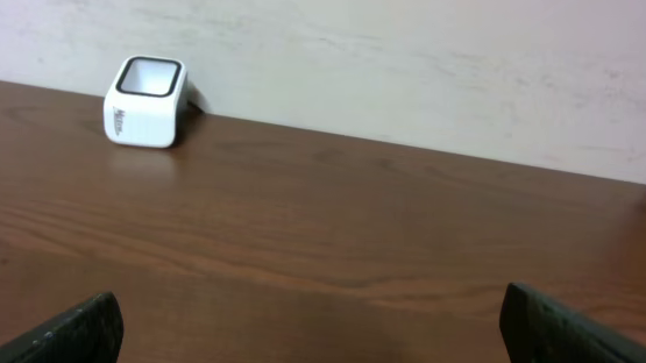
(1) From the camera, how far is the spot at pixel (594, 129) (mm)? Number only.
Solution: 619
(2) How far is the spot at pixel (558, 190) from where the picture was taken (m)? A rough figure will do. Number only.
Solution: 0.59
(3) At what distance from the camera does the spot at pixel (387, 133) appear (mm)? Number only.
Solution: 627
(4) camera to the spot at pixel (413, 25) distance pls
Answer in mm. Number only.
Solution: 546
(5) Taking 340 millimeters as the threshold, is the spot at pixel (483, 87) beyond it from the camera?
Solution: Yes.
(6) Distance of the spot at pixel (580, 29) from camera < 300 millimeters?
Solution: No.
